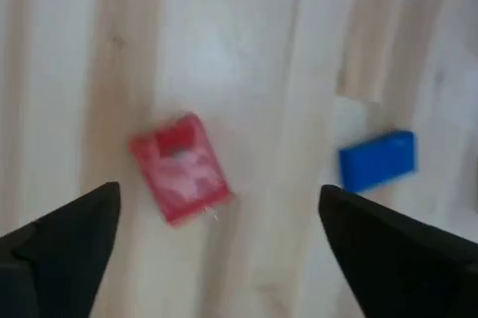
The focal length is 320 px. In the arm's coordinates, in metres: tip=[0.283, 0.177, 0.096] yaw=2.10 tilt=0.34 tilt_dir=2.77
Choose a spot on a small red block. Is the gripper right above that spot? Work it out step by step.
Small red block: pixel (178, 168)
Going straight down, the gripper lands at: (173, 153)
Offset right in the image: about 0.004 m
Offset up in the image: about -0.009 m
Image right, in the arm's axes = (cos(yaw), sin(yaw)) = (cos(2.10), sin(2.10)) = (-0.505, 0.863)
Image up, in the arm's axes = (-sin(yaw), cos(yaw)) = (-0.863, -0.505)
Move = offset right * image right + offset up * image up = 0.004 * (-0.505, 0.863) + (-0.009) * (-0.863, -0.505) = (0.006, 0.008) m
Goal = tip + move = (0.283, 0.177) + (0.006, 0.008) = (0.289, 0.185) m
Distance to move = sqrt(0.006^2 + 0.008^2) = 0.010 m
Lined up (within 0.02 m)? 0.010 < 0.02, so yes
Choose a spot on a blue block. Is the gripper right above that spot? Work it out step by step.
Blue block: pixel (376, 159)
Going straight down, the gripper lands at: (173, 153)
Offset right in the image: about 0.163 m
Offset up in the image: about -0.015 m
Image right, in the arm's axes = (cos(yaw), sin(yaw)) = (cos(2.10), sin(2.10)) = (-0.505, 0.863)
Image up, in the arm's axes = (-sin(yaw), cos(yaw)) = (-0.863, -0.505)
Move = offset right * image right + offset up * image up = 0.163 * (-0.505, 0.863) + (-0.015) * (-0.863, -0.505) = (-0.069, 0.148) m
Goal = tip + move = (0.283, 0.177) + (-0.069, 0.148) = (0.214, 0.325) m
Distance to move = sqrt((-0.069)^2 + 0.148^2) = 0.163 m
Lined up (within 0.02 m)? 0.163 >= 0.02, so no
